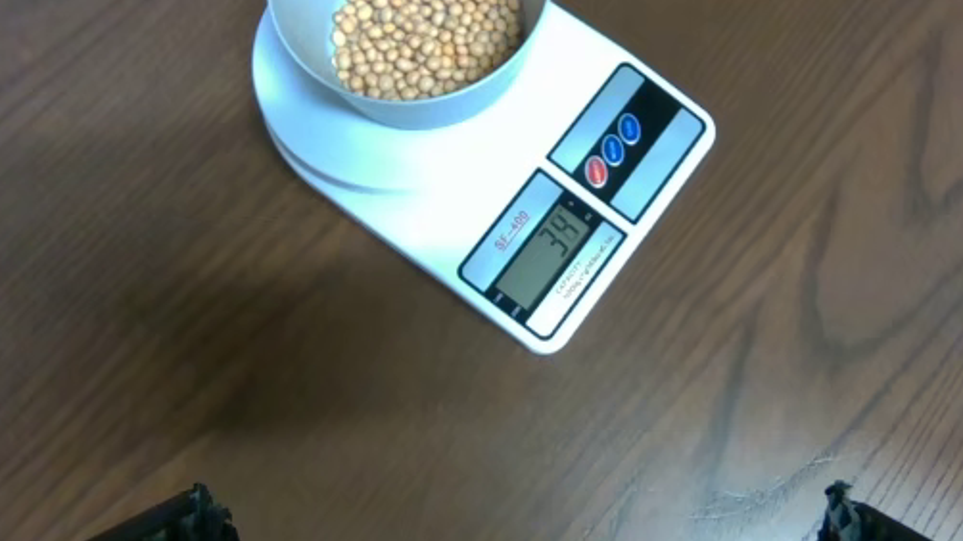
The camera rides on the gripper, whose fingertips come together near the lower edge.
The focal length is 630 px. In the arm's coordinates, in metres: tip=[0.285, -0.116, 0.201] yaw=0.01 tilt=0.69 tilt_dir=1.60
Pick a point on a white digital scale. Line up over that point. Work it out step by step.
White digital scale: pixel (624, 187)
Where the gripper would land: (531, 484)
Error right in the picture ≈ 0.045 m
Error up in the picture ≈ 0.145 m
Picture right, in the arm's axes = (cos(yaw), sin(yaw)) = (cos(0.01), sin(0.01)) = (1.000, 0.010)
Picture up, in the arm's axes = (-sin(yaw), cos(yaw)) = (-0.010, 1.000)
Move = error right × picture right + error up × picture up = 0.045 × (1.000, 0.010) + 0.145 × (-0.010, 1.000) = (0.044, 0.145) m
New position = tip + move = (0.285, -0.116) + (0.044, 0.145) = (0.329, 0.029) m
Length of the move = √(0.044² + 0.145²) = 0.152 m
Lined up before the move (within 0.02 m)? 0.152 ≥ 0.02, so no
